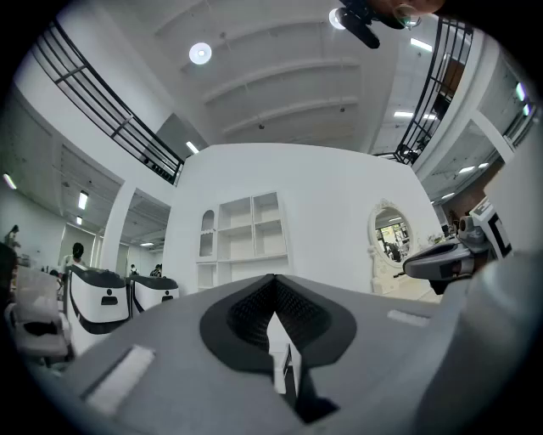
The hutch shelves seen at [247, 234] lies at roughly 1.42 m from the camera.
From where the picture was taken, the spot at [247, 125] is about 4.03 m away.
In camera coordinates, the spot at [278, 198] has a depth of 1.22 m.
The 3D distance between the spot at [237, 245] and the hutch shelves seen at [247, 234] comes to 0.16 m.
